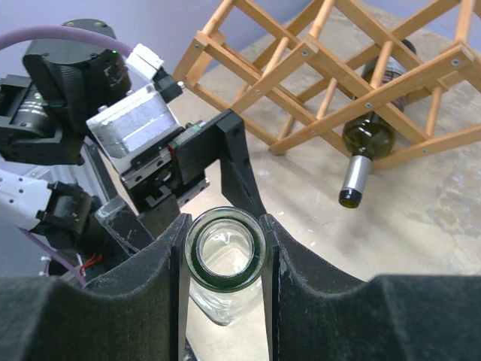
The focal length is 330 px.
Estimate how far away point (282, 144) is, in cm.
56.0
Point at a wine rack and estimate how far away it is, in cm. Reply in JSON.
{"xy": [459, 65], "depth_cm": 31.0}
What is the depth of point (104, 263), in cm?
56.6
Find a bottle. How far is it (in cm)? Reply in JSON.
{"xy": [240, 241], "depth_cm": 12.6}
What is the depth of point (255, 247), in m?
0.117
